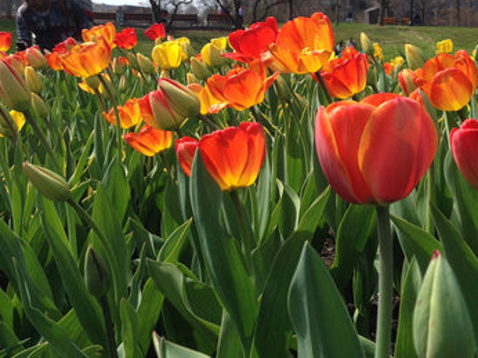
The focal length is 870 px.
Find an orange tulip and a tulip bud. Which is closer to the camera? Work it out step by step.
Orange tulip: pixel (375, 147), depth ≈ 46.0 cm
Tulip bud: pixel (444, 326), depth ≈ 36.1 cm
Comparison: 36.1 < 46.0
Closer: tulip bud
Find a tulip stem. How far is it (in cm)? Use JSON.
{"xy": [381, 310], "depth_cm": 46.2}
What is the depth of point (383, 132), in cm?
45.6
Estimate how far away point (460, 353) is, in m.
0.361
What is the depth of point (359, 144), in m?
0.464
